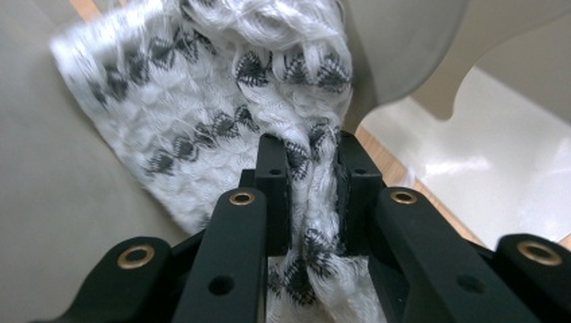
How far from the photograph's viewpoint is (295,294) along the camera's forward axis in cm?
8.9

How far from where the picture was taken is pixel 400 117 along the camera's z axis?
17.8cm

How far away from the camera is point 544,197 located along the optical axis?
13.9 cm

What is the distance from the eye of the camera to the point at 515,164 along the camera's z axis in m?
0.150

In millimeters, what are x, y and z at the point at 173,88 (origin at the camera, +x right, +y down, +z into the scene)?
(-48, -32, 125)

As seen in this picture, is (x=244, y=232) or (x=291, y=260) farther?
(x=291, y=260)

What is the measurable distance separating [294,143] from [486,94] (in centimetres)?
15.0

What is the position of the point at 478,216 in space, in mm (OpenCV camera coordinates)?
(92, 26, 139)

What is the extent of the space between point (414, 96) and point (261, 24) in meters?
0.131

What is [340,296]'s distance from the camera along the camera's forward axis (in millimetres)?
82

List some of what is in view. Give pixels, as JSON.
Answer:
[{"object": "white knitted cloth", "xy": [222, 86]}]

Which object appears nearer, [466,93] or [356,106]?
[356,106]

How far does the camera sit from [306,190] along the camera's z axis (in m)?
0.091

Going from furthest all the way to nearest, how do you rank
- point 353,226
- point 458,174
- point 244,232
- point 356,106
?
point 458,174, point 356,106, point 353,226, point 244,232

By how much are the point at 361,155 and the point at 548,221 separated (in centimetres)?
10.9

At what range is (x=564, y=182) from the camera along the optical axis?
0.141m

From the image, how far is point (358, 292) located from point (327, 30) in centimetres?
7.7

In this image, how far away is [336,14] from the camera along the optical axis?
9.2cm
